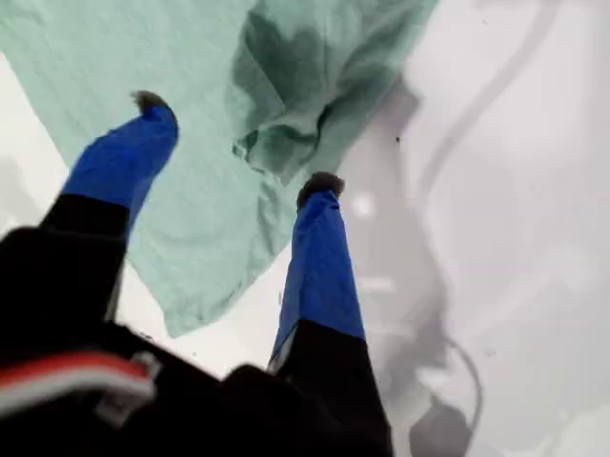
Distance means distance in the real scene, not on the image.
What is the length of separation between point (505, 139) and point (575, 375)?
0.12 meters

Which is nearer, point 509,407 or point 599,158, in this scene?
point 599,158

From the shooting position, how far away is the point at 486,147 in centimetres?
20.4

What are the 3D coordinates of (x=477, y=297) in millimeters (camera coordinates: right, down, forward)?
(88, 35, 237)

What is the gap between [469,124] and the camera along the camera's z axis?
203 mm

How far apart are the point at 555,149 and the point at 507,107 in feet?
0.09

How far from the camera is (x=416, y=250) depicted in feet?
0.79

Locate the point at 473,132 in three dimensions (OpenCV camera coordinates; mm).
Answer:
(74, -42, 203)

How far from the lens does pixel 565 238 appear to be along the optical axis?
207 mm

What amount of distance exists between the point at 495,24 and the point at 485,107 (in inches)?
1.26

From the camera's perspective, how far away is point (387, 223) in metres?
0.24

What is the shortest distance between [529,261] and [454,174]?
2.12 inches

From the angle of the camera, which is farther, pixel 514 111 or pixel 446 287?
pixel 446 287

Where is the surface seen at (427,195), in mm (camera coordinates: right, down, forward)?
(60, -16, 226)

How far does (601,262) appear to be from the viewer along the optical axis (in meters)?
0.20

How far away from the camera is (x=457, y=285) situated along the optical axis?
0.24 meters

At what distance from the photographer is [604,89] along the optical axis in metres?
0.17

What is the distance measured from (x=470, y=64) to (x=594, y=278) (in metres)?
0.11

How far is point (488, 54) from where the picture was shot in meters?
0.19
